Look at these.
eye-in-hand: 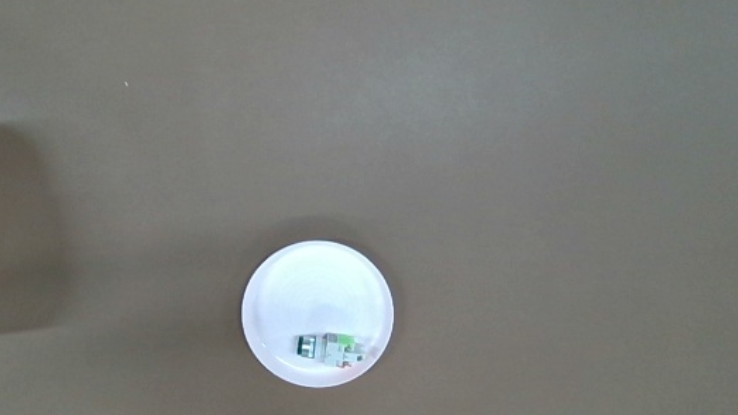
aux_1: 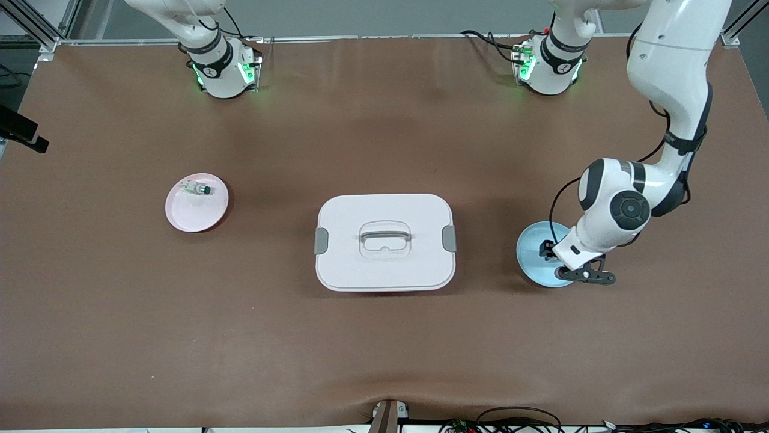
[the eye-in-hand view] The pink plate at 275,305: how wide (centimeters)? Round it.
about 19 centimetres
